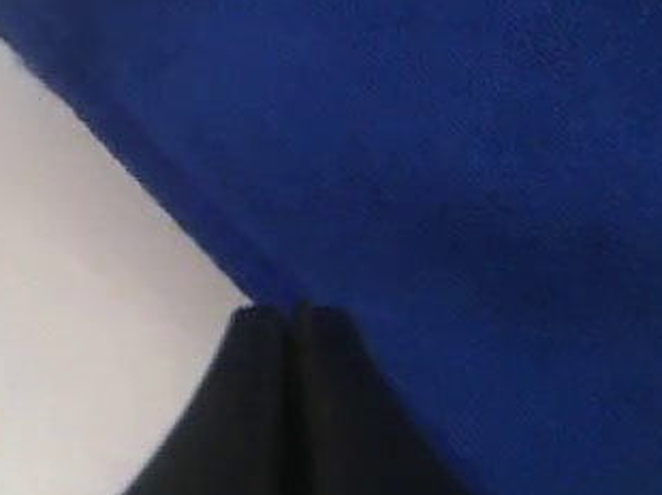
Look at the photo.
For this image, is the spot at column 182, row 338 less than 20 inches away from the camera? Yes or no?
Yes
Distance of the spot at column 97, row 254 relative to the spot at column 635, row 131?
4.2 inches
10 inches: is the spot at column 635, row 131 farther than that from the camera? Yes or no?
No
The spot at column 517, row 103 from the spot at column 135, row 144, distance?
2.8 inches
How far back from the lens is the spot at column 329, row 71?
7.7 inches
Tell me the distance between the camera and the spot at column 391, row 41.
7.7 inches
